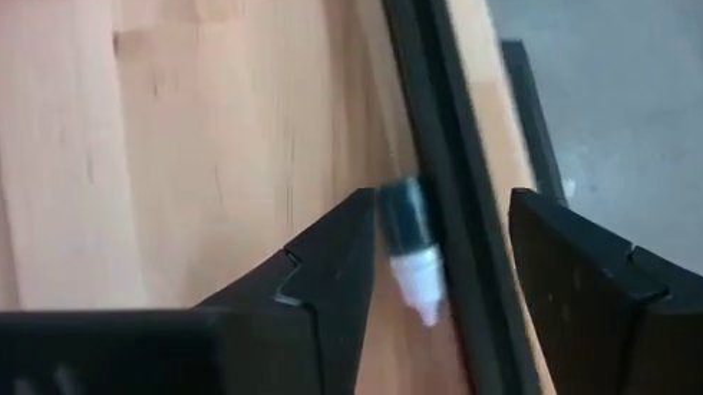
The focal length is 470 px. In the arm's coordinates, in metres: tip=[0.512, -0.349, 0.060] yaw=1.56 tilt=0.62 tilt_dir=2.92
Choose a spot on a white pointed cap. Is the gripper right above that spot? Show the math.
White pointed cap: pixel (413, 260)
Spot straight below the gripper: (420, 224)
Offset right in the picture ≈ -0.002 m
Offset up in the picture ≈ -0.011 m
Picture right, in the arm's axes = (cos(yaw), sin(yaw)) = (cos(1.56), sin(1.56)) = (0.011, 1.000)
Picture up, in the arm's axes = (-sin(yaw), cos(yaw)) = (-1.000, 0.011)
Move = offset right · picture right + offset up · picture up = -0.002 · (0.011, 1.000) + (-0.011) · (-1.000, 0.011) = (0.011, -0.002) m
Goal = tip + move = (0.512, -0.349) + (0.011, -0.002) = (0.523, -0.351) m
Length of the move = √(0.011² + (-0.002)²) = 0.011 m
Lined up (within 0.02 m)? 0.011 < 0.02, so yes
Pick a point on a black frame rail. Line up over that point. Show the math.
Black frame rail: pixel (432, 137)
Spot straight below the gripper: (420, 224)
Offset right in the picture ≈ 0.006 m
Offset up in the picture ≈ 0.030 m
Picture right, in the arm's axes = (cos(yaw), sin(yaw)) = (cos(1.56), sin(1.56)) = (0.011, 1.000)
Picture up, in the arm's axes = (-sin(yaw), cos(yaw)) = (-1.000, 0.011)
Move = offset right · picture right + offset up · picture up = 0.006 · (0.011, 1.000) + 0.030 · (-1.000, 0.011) = (-0.030, 0.006) m
Goal = tip + move = (0.512, -0.349) + (-0.030, 0.006) = (0.482, -0.343) m
Length of the move = √((-0.030)² + 0.006²) = 0.031 m
Lined up already (within 0.02 m)? 0.031 ≥ 0.02, so no
